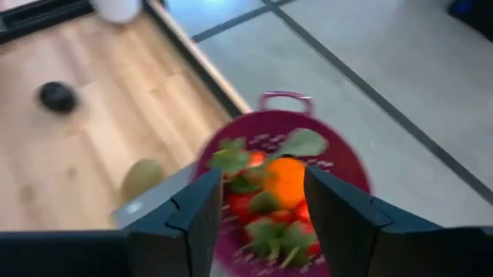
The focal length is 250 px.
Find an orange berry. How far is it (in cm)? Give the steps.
Location: (286, 178)
Opposite edges: (283, 157), (283, 207)
Size in the image = 207 − 157 = 50 px
Real size ≈ 4.2 cm
Depth = focal length × real size ÷ size in the image = 250 × 4.2 ÷ 50 = 21.0 cm
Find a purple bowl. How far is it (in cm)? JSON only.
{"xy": [339, 165], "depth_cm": 23.7}
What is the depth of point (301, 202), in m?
0.21
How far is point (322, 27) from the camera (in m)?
1.88
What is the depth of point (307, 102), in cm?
24.3
